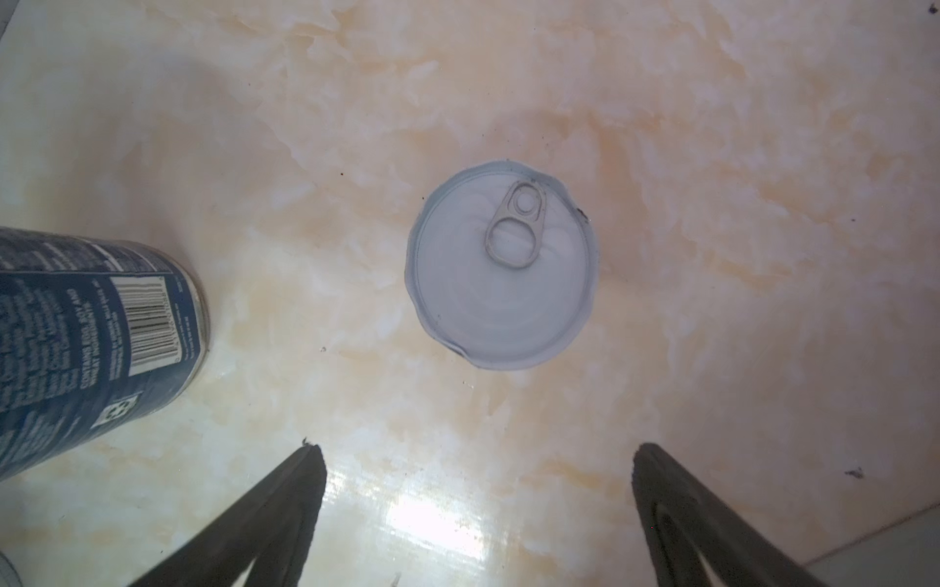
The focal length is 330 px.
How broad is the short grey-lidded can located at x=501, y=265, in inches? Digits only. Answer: 2.9
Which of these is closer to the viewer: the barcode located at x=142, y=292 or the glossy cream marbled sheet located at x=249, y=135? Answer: barcode
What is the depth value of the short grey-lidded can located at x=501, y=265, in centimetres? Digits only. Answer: 12.5
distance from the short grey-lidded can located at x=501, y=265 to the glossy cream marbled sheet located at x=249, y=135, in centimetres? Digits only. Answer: 15.3
